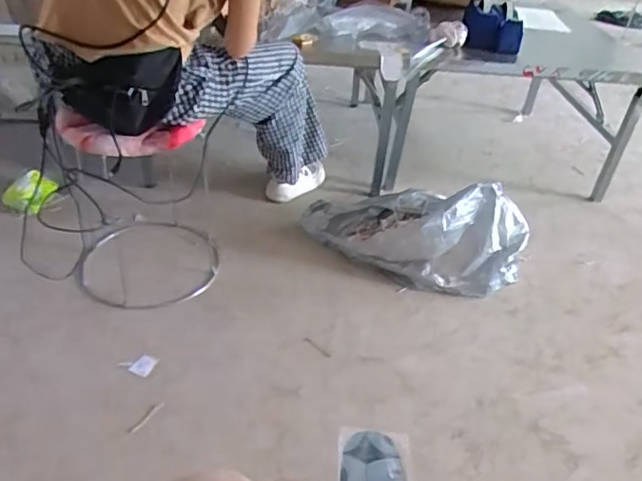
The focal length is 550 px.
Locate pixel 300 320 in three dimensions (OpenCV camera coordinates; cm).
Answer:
(-4.9, 18.8, 129.9)

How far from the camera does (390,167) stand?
6.126 feet

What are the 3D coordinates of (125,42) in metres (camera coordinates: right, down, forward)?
(-0.348, -0.352, 0.981)

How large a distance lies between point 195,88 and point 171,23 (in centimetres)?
16.7

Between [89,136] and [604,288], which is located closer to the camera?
[89,136]

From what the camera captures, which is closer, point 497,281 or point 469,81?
point 497,281

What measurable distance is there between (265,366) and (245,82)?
649 mm

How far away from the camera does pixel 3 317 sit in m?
1.240

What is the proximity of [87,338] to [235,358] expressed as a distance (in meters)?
0.325

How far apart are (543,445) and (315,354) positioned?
1.675 feet

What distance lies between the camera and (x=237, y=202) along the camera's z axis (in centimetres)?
172.5

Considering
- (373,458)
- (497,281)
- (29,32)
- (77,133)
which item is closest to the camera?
(373,458)

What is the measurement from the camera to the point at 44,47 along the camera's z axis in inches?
41.06

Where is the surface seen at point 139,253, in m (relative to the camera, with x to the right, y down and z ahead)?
(-0.489, 0.035, 1.487)

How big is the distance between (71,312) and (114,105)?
0.561 m

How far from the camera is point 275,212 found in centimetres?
166.2

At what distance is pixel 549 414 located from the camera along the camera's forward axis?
119.4 cm

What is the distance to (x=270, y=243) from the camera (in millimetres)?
1543

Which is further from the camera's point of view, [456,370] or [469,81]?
[469,81]

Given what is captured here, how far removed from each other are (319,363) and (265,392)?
157 millimetres

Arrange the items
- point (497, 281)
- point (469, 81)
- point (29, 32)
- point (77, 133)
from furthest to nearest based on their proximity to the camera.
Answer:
point (469, 81)
point (497, 281)
point (77, 133)
point (29, 32)

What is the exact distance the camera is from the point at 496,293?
1.494 m

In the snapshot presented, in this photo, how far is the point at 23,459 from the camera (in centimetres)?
100.5
